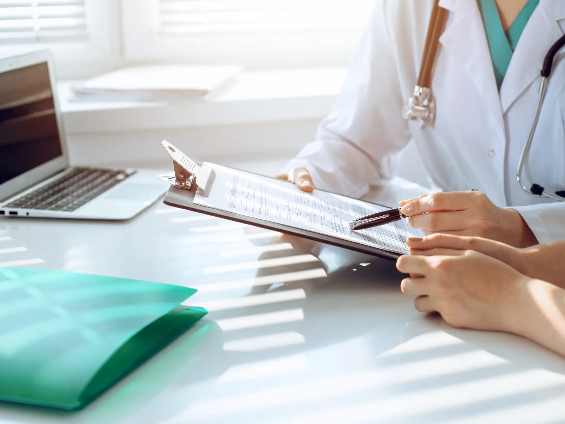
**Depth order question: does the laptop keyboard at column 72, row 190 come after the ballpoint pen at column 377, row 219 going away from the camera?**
yes

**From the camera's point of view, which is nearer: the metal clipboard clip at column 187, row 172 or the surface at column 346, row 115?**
the metal clipboard clip at column 187, row 172

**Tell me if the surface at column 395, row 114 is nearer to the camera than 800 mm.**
no

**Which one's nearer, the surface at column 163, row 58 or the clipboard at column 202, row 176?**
the clipboard at column 202, row 176

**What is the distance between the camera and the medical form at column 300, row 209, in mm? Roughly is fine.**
1153 mm

